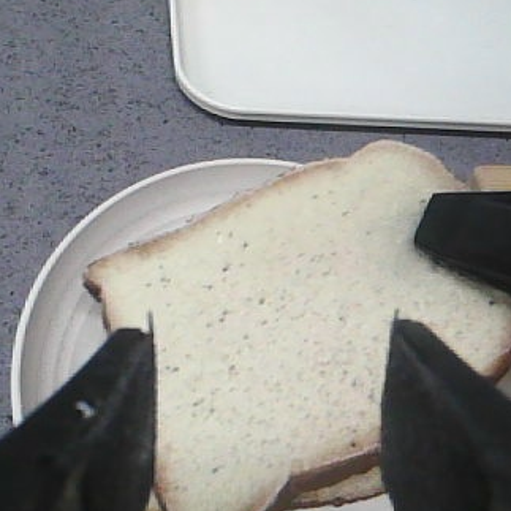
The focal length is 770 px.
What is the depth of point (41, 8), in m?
0.429
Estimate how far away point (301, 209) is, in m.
0.300
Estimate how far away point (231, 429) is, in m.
0.256
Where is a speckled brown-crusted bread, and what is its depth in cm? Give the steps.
Pixel: (274, 298)
Endpoints: (239, 197), (364, 469)
Size in pixels = √((364 − 239)² + (469 − 197)²) = 299 px
True size ≈ 11.0 cm
Distance from the camera = focal length × true size ÷ size in pixels = 770 × 11.0 ÷ 299 = 28.3 cm
